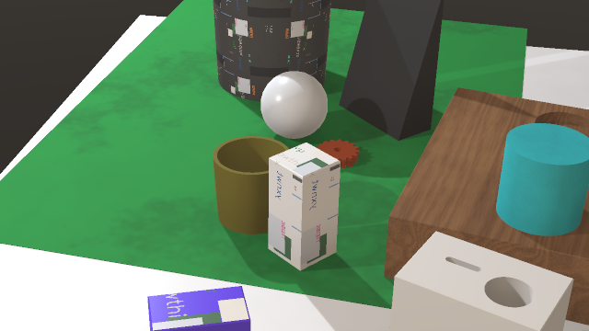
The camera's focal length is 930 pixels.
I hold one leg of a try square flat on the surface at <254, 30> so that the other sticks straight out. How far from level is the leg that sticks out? 2°.
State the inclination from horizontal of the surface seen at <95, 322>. 0°.
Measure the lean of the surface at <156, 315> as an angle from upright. 90°.
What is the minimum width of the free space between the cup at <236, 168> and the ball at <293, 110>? 7cm.
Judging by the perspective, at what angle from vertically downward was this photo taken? 60°.
